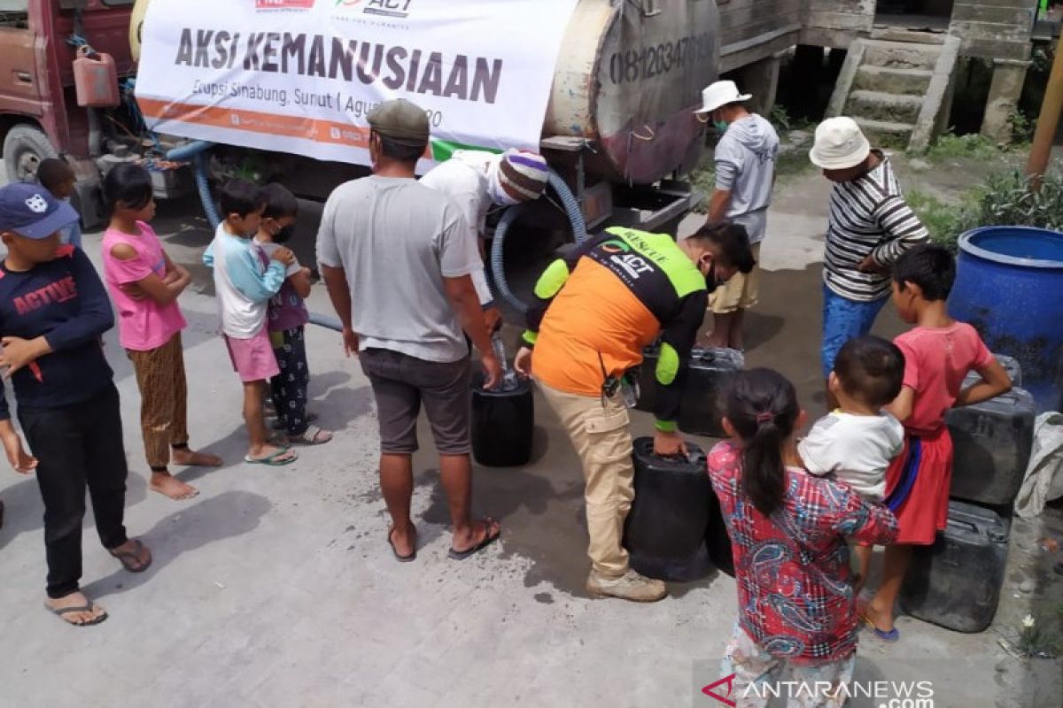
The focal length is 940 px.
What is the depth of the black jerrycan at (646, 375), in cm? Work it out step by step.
Endpoints: (649, 347), (648, 413)
Real span ~ 35.9 cm
Span in the image = sqrt((649 - 648)**2 + (413 - 347)**2) = 66 px
Distance from the camera = focal length * real span / span in the image = 940 * 35.9 / 66 = 511.3 cm
